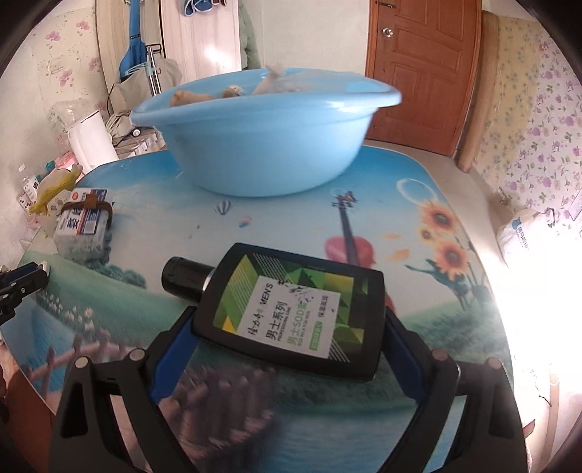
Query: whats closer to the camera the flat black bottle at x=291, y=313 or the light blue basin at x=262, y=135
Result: flat black bottle
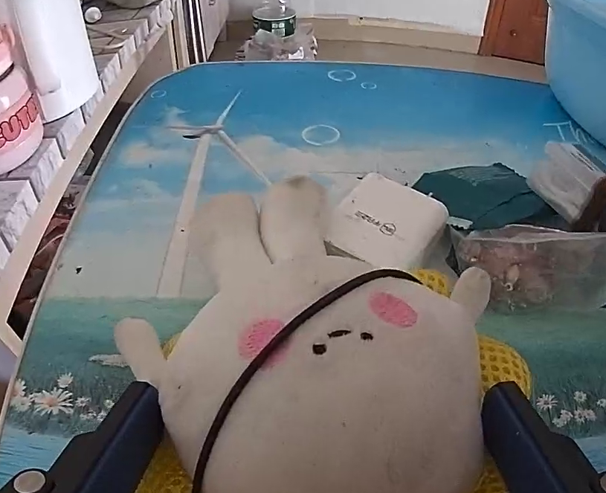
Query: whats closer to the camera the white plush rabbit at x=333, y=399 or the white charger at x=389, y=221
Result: white plush rabbit
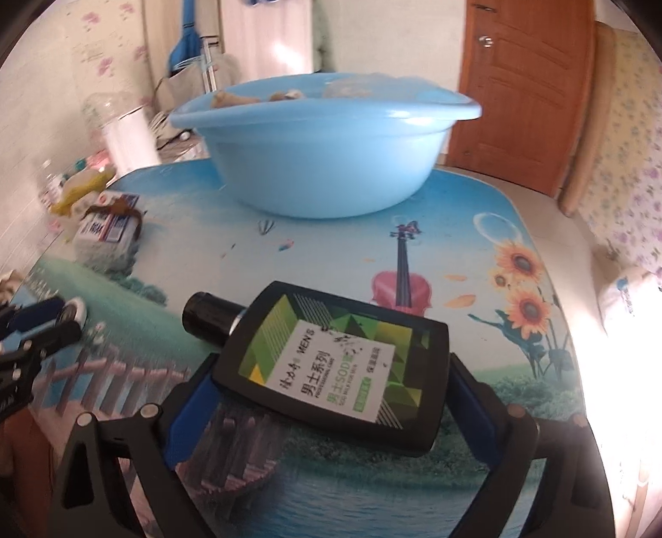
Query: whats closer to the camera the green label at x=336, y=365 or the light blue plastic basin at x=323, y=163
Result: green label
